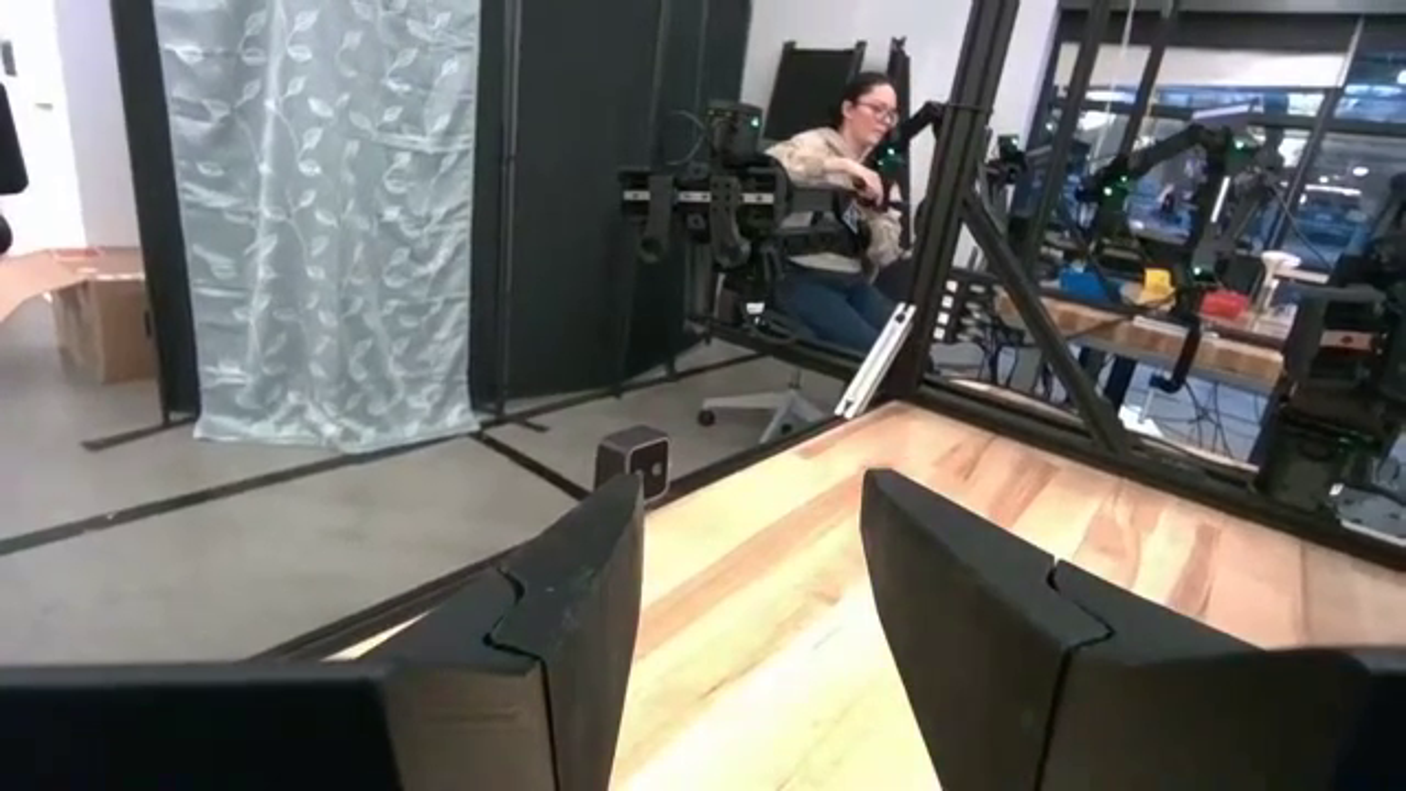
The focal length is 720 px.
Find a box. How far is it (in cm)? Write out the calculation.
Position in the image: (95, 277)
Endpoints: (68, 251), (82, 375)
Size in pixels = √((82 - 68)² + (375 - 251)²) = 125 px
Physical size ≈ 43.9 cm
Depth = focal length × physical size / size in pixels = 720 × 43.9 / 125 = 252.9 cm
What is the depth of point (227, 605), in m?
1.607
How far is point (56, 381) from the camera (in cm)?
257.1
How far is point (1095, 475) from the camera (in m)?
0.673
